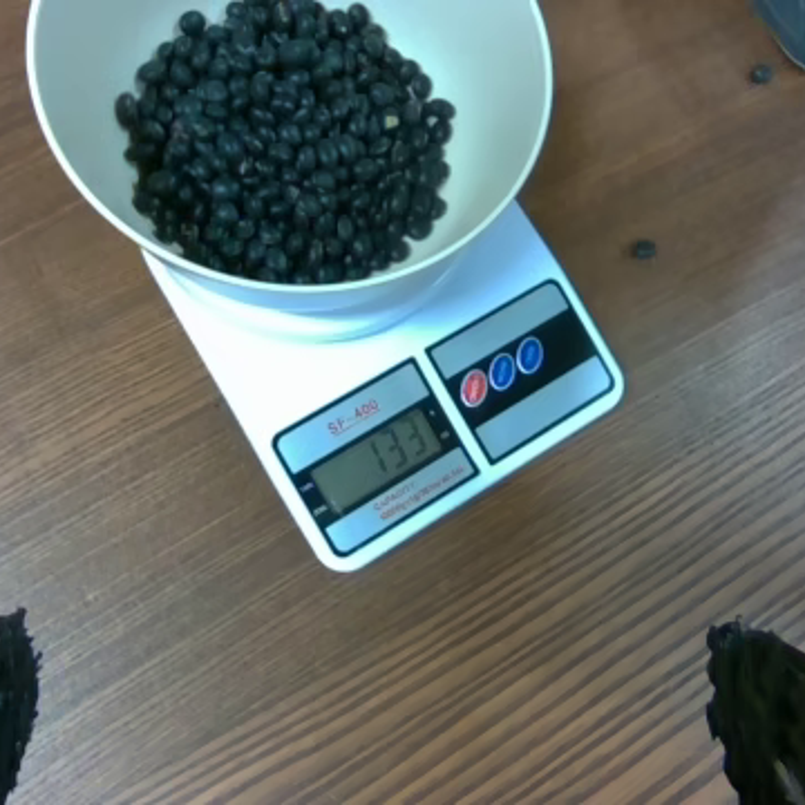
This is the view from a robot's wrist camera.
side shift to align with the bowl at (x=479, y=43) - Right by 3 cm.
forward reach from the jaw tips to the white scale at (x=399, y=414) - 19 cm.
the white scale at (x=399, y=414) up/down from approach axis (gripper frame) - Down by 6 cm.
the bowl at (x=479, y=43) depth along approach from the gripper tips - 24 cm.
